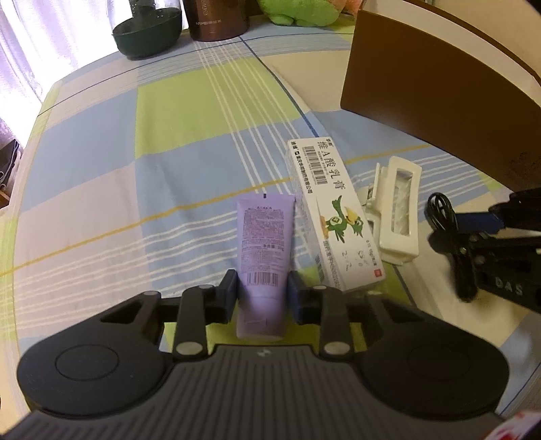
Distance of the surface at (x=65, y=201) from the lens?
=> Around 19.9 centimetres.
For the log: distance between the green plush toy at (x=298, y=13) and the dark green bowl at (x=148, y=34)?
=> Around 25.0 centimetres.
Distance from camera to the green plush toy at (x=298, y=13): does it exceed 20 centimetres?
=> Yes.
Please tell me the depth of the purple tube at (x=264, y=237) as seen from the camera.
=> Around 16.0 centimetres.
What's the straight distance from the cloth at (x=168, y=135) over to the brown jar at (x=220, y=20)?
=> Around 24.6 centimetres.
